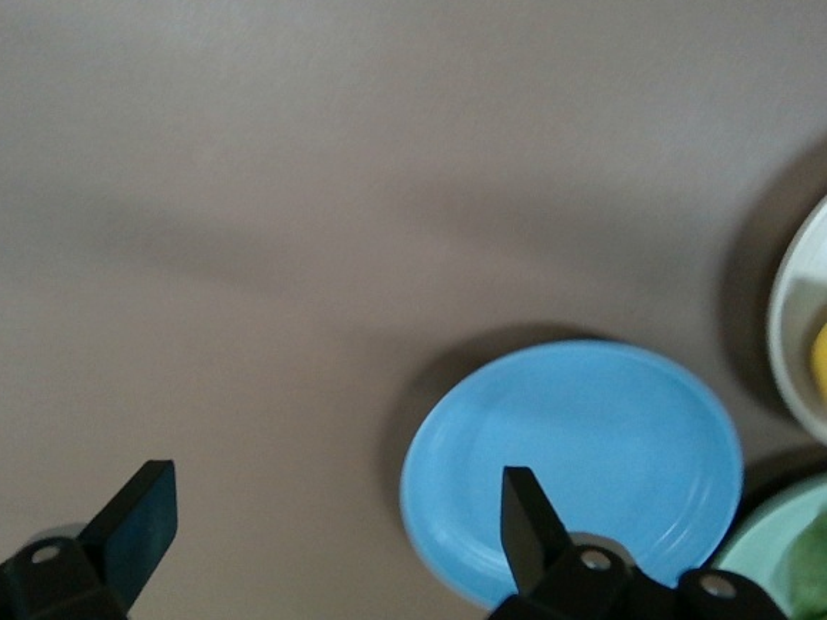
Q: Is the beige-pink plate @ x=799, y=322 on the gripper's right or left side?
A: right
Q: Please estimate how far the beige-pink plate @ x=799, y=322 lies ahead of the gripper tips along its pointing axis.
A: Still 0.142 meters.
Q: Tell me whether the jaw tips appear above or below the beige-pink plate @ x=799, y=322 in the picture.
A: In the picture, the jaw tips are below the beige-pink plate @ x=799, y=322.
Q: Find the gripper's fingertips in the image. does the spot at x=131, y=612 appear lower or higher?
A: In the image, the spot at x=131, y=612 appears lower than the gripper's fingertips.
